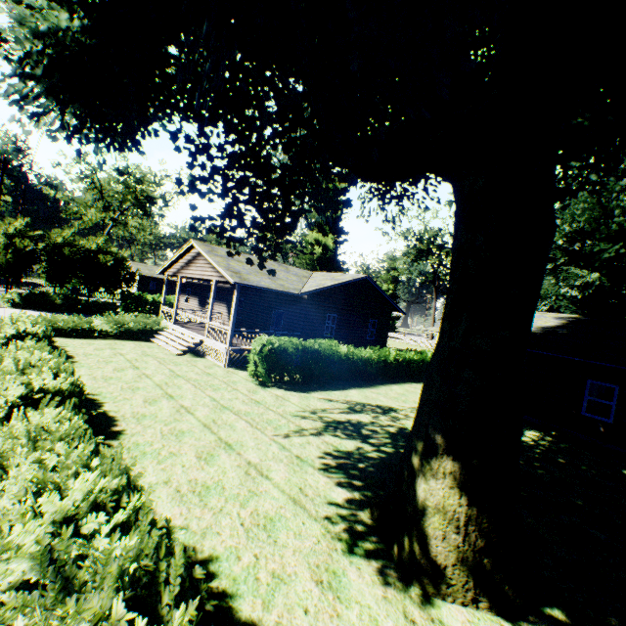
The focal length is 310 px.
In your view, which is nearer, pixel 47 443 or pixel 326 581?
pixel 326 581

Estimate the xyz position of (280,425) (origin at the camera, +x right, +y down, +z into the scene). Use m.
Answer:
(-1.05, 3.62, 10.02)

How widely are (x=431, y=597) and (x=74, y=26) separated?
9.82m

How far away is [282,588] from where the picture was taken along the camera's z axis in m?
4.39

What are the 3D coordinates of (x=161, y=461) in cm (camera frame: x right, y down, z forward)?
(-338, 331, 700)

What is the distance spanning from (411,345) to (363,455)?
44.3 meters

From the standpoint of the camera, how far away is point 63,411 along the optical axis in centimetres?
682

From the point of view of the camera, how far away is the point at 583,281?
77.2 ft

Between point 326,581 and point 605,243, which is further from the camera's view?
point 605,243

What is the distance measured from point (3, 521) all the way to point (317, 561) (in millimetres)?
4177

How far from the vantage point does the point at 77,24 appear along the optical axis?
454 centimetres

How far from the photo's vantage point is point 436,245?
46.7 m

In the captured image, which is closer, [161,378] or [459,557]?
[459,557]

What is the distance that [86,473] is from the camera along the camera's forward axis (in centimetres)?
429

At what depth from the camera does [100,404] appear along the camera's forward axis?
372 inches

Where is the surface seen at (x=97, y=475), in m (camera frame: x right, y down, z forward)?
(-2.84, 2.14, 4.12)

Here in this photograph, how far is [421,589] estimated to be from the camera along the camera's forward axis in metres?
4.73

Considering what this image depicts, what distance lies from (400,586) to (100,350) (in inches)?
650

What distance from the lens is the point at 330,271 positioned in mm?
38031

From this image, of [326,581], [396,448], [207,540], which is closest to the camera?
[326,581]

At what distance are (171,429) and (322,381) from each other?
30.5 ft

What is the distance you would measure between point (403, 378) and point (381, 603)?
710 inches

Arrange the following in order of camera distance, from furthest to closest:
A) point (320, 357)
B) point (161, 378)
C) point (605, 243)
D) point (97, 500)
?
1. point (605, 243)
2. point (320, 357)
3. point (161, 378)
4. point (97, 500)
